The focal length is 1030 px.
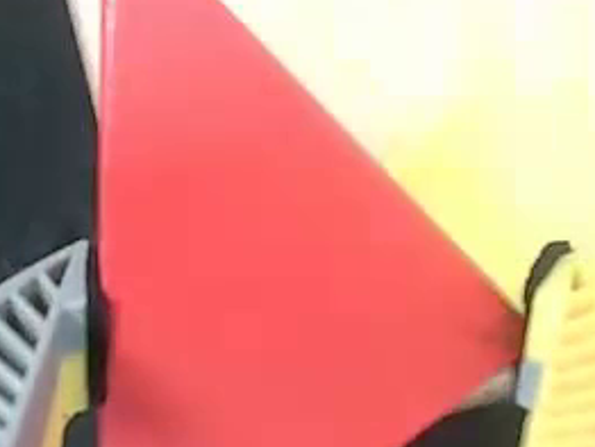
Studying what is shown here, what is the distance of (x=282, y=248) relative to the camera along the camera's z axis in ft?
0.394

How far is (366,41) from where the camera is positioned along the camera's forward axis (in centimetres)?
18.3

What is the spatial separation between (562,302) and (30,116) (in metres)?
0.099

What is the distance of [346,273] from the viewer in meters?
0.123

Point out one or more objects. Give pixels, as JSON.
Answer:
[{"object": "red triangle", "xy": [221, 187]}]

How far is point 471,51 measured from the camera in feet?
0.608

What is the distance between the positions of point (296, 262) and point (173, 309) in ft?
0.051

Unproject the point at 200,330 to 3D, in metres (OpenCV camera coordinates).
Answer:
(-0.011, 0.013, 0.124)

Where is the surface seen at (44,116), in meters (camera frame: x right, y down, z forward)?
(-0.045, -0.019, 0.180)

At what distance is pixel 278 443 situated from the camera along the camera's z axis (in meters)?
0.133

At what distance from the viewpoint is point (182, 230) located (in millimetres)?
117

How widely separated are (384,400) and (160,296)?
0.031 metres

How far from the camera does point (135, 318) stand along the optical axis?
12.2 centimetres

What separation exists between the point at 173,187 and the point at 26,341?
0.076 ft

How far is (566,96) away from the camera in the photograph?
0.189 m
